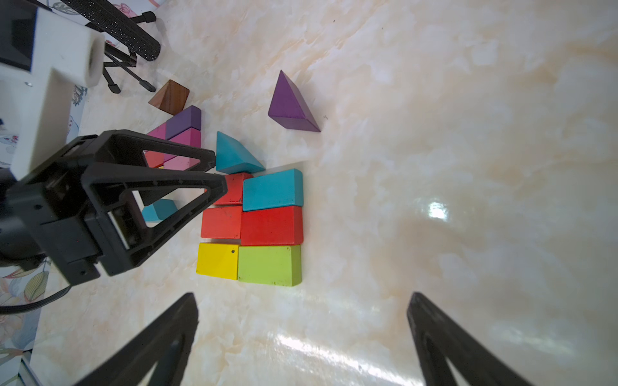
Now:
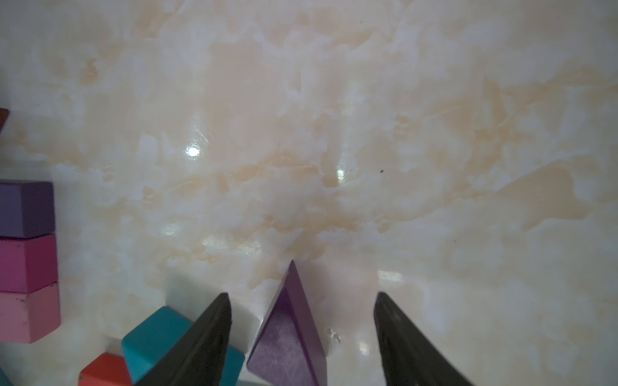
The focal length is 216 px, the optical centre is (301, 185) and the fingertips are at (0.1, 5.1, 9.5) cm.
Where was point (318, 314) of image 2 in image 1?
[313, 108]
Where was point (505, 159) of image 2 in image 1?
out of view
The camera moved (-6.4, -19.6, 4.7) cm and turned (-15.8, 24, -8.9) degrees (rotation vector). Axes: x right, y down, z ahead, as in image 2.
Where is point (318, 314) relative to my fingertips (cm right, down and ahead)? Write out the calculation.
In image 1: (313, 108)
Lens distortion: small
Without the rotation = (313, 108) rotated by (15.8, -24, 8.9) degrees = (233, 19)
Disparity in y = 19 - 314 = -295 px
Pixels from centre = 19 - 185 = -166 px
Depth = (focal length * move down - pixels from centre * move ahead) / disparity = (216 * (-19.6) - (-166) * 4.7) / (-295) = (-4233.6 - (-780.2)) / (-295) = -3453.4 / (-295) = 11.7 cm
Right of the camera ≈ 0.9 cm
Down from the camera ≈ 6.5 cm
Offset = (right, down, depth) - fingertips = (0.9, 6.5, 11.7) - (0.1, 5.1, 9.5) = (0.8, 1.4, 2.2) cm
Between the fingers? no
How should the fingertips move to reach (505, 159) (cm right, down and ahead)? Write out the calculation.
In image 1: out of view, so can't triangulate
Depth by eye ≈ 11.3 cm
Right of the camera ≈ 10.7 cm
Down from the camera ≈ -1.2 cm
Offset = (right, down, depth) - fingertips = (10.7, -1.2, 11.3) - (0.1, 5.1, 9.5) = (10.6, -6.3, 1.8) cm
Between the fingers? no
